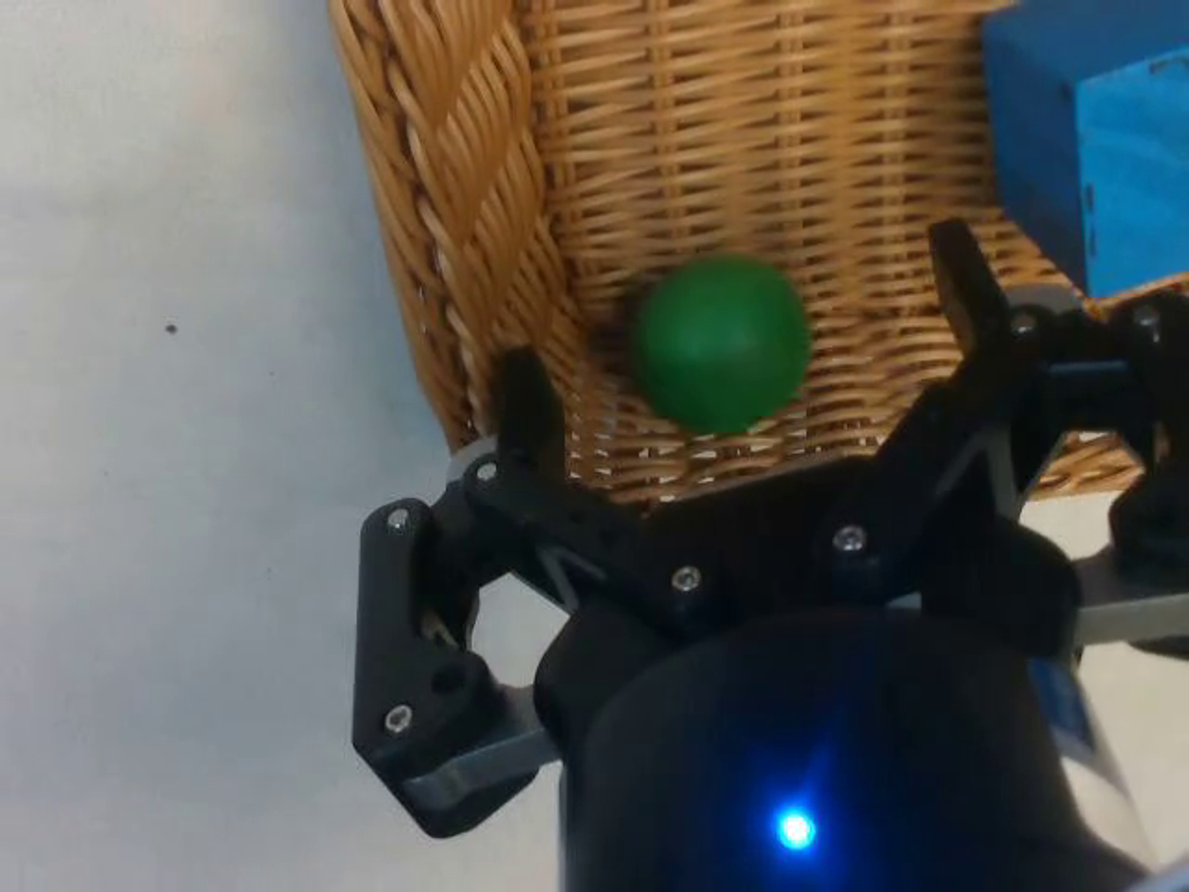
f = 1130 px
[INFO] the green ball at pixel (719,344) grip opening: 4 cm
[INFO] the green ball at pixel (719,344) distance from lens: 26 cm
